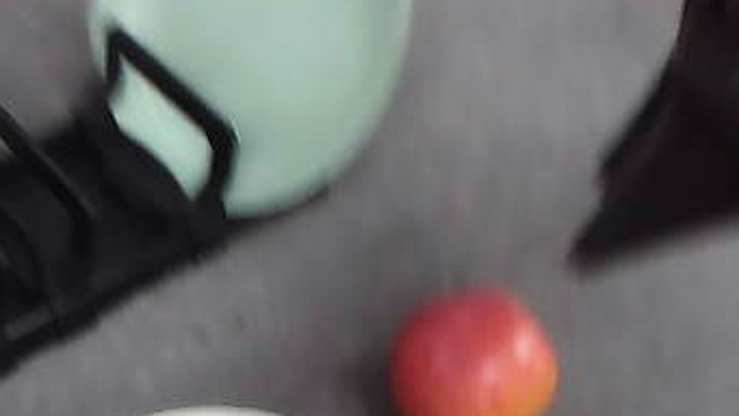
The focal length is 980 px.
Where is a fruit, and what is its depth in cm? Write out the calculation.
Pixel: (473, 367)
Edge pixels: (391, 374), (558, 374)
Span in pixels = 558 − 391 = 167 px
True span ≈ 8.0 cm
Depth = focal length × true span / span in pixels = 980 × 8.0 / 167 = 46.9 cm
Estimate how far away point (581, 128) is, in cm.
67.0
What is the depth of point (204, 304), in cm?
54.2
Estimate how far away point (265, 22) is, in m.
0.549
